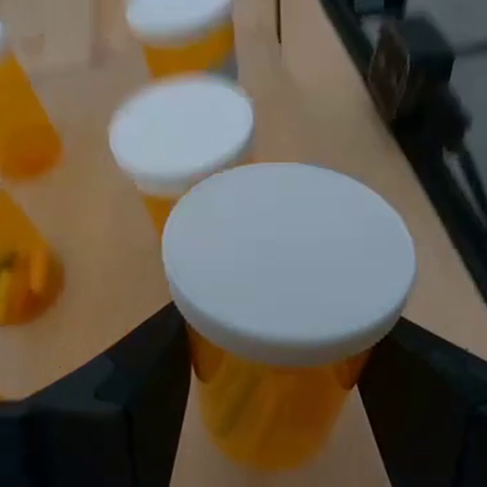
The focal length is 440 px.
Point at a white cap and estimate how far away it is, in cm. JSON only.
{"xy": [290, 248], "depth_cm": 8.0}
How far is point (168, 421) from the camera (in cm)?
8.1
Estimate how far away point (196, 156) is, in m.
0.129
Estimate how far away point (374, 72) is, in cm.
28.3
